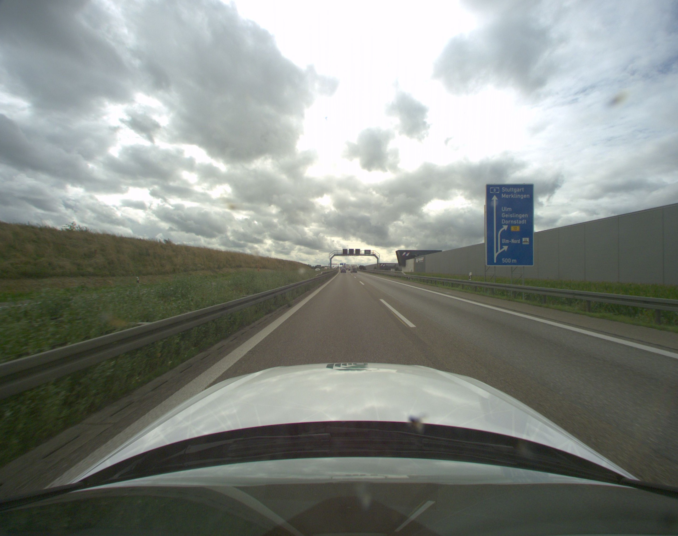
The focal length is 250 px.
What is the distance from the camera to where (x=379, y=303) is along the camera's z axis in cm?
1112

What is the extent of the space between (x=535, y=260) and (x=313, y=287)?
16.5 metres

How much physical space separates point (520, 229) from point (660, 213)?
2110 inches

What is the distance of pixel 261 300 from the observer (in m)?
8.38

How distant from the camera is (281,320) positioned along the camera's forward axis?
7.78m

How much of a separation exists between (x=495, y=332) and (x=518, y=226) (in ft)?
50.7

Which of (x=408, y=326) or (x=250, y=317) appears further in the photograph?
(x=250, y=317)

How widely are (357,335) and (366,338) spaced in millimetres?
273

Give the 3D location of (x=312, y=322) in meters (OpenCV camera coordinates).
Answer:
(-0.92, 1.61, 7.41)

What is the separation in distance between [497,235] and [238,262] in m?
56.4

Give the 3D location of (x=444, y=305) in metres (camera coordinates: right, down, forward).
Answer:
(4.19, 1.58, 10.52)

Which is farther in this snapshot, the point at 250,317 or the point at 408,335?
the point at 250,317

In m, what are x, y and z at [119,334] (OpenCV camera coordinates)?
(-2.80, 0.84, 3.17)

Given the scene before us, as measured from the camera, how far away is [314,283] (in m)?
22.4

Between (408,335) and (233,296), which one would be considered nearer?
(408,335)

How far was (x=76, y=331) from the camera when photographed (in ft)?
10.2

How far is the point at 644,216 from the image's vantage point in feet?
160

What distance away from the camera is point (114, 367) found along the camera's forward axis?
120 inches

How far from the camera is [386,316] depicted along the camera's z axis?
321 inches

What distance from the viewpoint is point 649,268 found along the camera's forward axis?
47.8 meters

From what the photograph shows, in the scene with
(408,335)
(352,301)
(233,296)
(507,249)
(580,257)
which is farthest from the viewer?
(580,257)

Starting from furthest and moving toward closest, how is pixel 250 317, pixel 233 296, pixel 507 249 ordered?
pixel 507 249 > pixel 250 317 > pixel 233 296

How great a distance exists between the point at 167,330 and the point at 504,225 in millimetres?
20205
